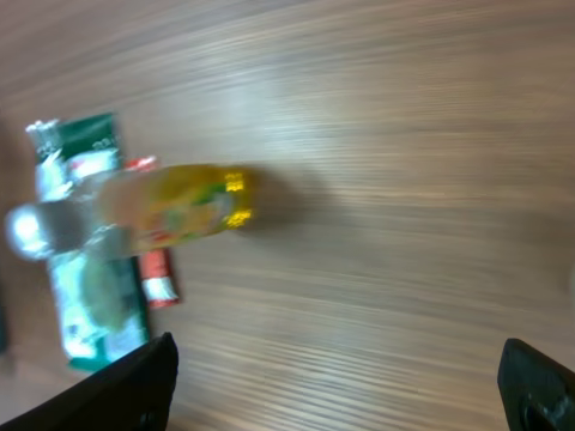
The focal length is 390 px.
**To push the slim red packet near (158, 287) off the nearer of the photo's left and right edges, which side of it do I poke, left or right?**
right

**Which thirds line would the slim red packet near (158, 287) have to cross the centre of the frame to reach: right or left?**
right

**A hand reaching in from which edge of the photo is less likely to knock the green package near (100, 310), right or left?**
right

